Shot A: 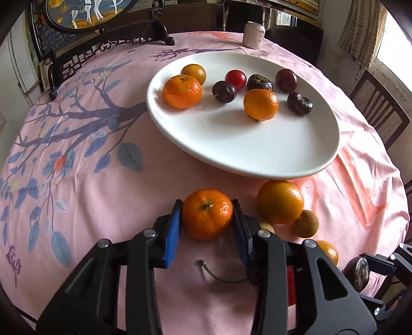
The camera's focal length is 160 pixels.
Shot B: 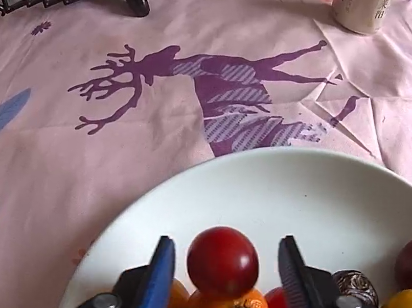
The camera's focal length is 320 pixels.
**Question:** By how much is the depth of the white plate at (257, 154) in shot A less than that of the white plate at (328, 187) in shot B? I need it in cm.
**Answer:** 3.3

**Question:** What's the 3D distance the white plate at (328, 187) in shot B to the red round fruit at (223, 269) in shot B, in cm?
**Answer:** 10.1

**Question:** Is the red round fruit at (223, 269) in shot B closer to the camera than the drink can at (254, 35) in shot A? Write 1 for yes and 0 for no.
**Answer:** 1

